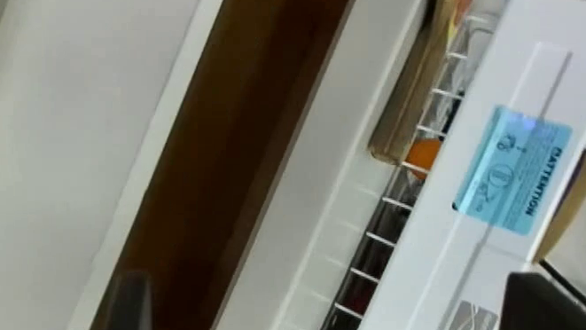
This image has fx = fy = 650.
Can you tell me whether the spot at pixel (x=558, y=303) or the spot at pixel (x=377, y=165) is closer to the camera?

spot at pixel (x=558, y=303)

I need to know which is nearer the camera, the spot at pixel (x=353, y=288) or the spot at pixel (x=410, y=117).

spot at pixel (x=410, y=117)

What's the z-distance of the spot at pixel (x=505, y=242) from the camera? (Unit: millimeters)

562

